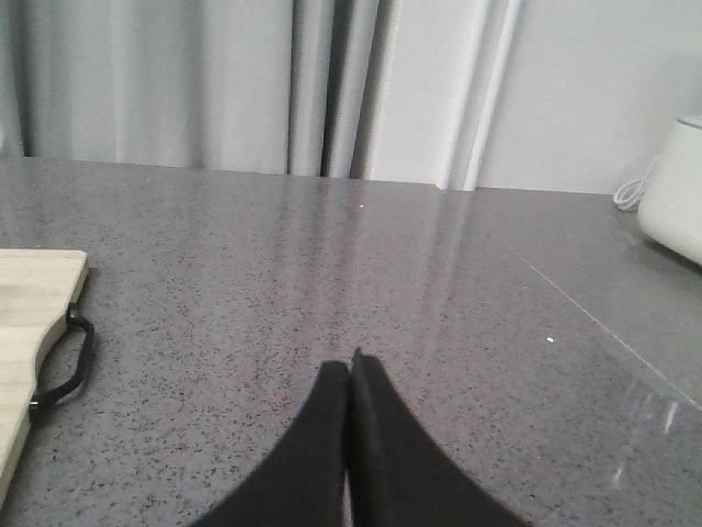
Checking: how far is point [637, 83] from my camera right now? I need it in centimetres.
85.7
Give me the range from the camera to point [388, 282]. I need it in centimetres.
52.5
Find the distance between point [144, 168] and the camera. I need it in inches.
28.7
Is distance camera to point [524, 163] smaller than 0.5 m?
No
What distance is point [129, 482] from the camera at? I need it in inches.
10.9
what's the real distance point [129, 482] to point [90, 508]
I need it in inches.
0.8
